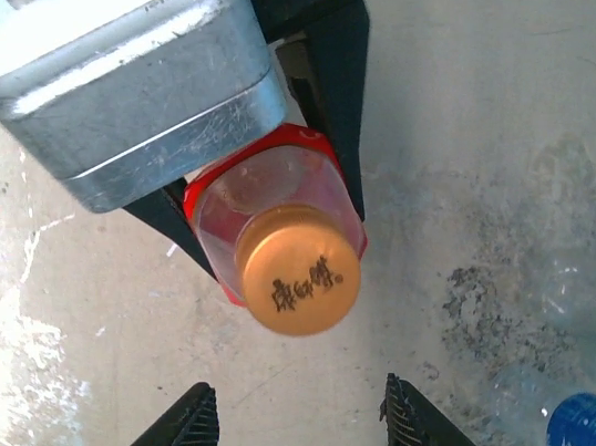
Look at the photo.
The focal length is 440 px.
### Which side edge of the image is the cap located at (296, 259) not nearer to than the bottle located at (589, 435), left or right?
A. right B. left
A. right

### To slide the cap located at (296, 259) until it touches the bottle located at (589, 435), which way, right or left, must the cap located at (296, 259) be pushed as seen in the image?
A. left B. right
B. right

